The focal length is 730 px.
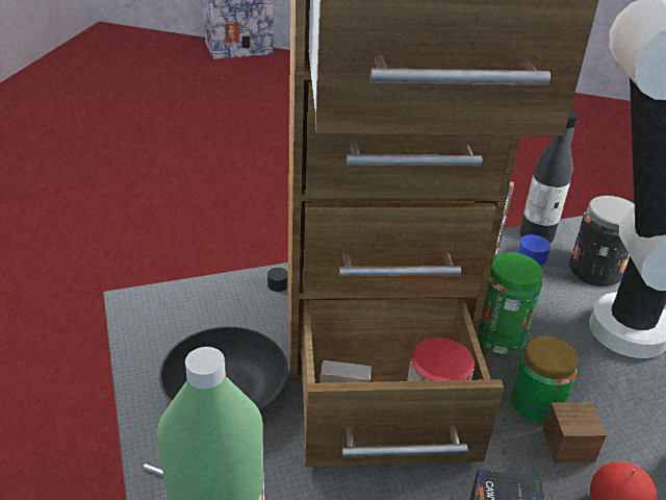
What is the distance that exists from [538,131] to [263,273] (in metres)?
0.622

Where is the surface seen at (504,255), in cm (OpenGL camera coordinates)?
(23.5, -0.8, -100.4)

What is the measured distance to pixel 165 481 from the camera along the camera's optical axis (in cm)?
62.6

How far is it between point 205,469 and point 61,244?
225.3 cm

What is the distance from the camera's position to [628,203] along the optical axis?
1.143 m

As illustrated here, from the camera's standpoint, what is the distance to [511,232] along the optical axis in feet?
4.206

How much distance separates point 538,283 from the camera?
3.191 feet

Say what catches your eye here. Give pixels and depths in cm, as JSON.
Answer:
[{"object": "cylinder", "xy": [535, 248], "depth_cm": 119.8}, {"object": "jar", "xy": [543, 377], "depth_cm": 89.4}, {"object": "block", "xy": [343, 372], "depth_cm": 93.6}]

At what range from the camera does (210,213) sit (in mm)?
2853

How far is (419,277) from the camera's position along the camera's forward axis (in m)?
0.872

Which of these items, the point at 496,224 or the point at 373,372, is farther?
the point at 373,372

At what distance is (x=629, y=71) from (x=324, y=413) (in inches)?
19.95

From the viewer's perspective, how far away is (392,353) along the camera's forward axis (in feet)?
3.288

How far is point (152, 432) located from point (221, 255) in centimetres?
175.9

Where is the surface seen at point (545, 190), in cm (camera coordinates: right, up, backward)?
(34.8, 9.8, -119.6)

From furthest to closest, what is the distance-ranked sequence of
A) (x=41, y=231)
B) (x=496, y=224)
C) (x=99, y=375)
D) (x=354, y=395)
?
(x=41, y=231)
(x=99, y=375)
(x=496, y=224)
(x=354, y=395)

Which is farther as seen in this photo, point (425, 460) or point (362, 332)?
point (362, 332)

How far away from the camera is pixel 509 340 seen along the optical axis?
101.3 cm
